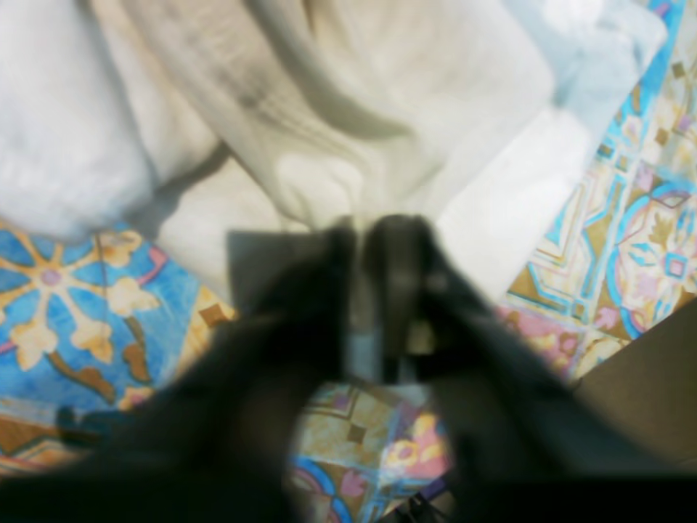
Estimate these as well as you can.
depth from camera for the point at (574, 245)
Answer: Its depth is about 18.6 centimetres.
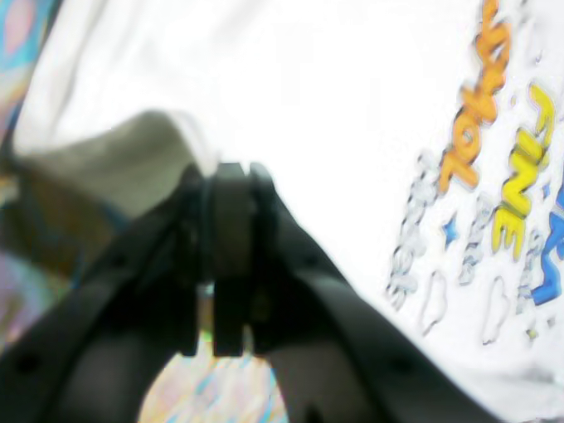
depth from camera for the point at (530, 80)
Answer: Its depth is about 41.4 centimetres.
